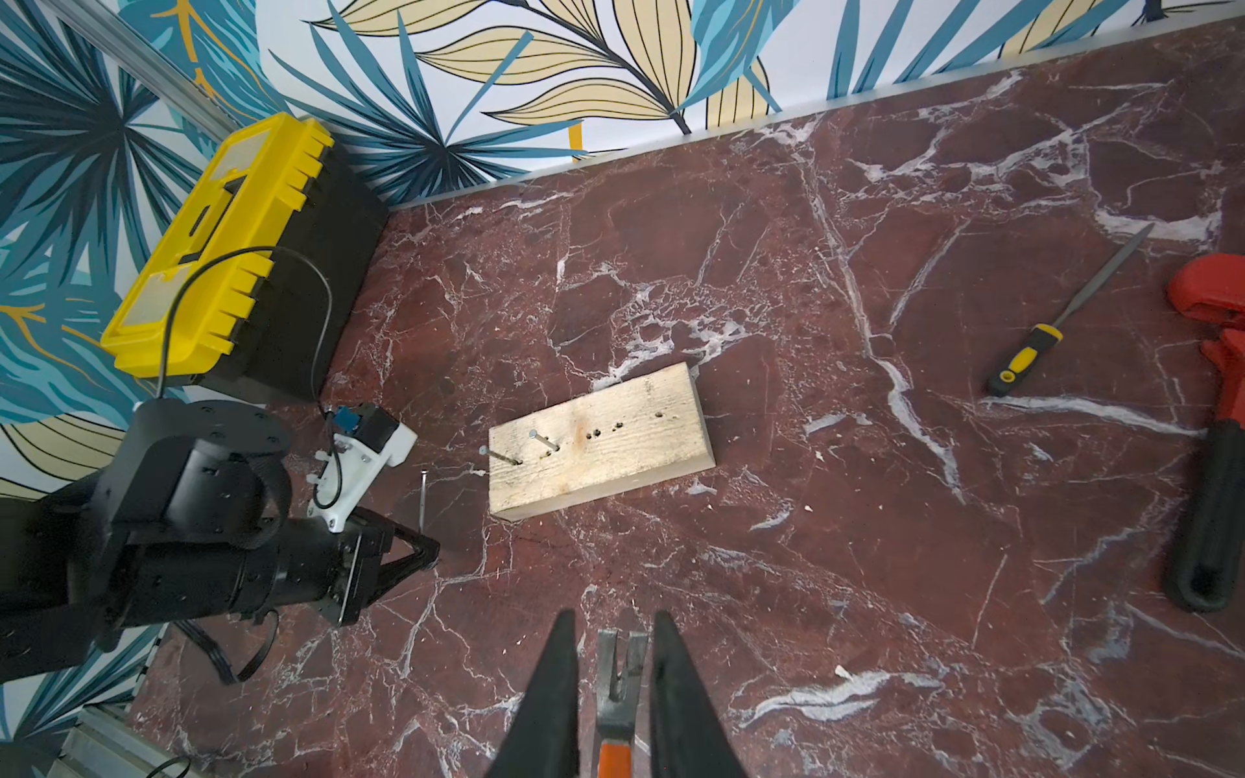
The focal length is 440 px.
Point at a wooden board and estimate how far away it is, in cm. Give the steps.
Pixel: (629, 433)
Edges: (490, 472), (701, 414)
Size in pixels = √((701 − 490)² + (472 − 414)²) = 219 px
True size ≈ 20.2 cm
Depth = focal length × true size ÷ size in pixels = 440 × 20.2 ÷ 219 = 40.6 cm
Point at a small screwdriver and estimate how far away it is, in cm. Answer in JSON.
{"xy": [1044, 336], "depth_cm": 31.6}
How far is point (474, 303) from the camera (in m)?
0.570
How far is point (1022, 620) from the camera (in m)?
0.272
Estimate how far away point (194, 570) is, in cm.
25.7
